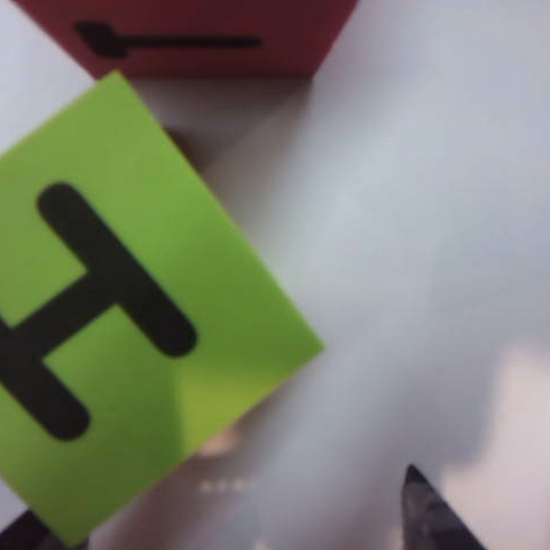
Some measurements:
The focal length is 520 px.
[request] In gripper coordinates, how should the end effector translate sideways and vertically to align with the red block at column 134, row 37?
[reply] Shift 1.9 centimeters left and 7.2 centimeters up.
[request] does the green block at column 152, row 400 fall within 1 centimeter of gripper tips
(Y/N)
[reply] N
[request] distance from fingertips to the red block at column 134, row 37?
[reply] Distance is 8.1 centimeters.
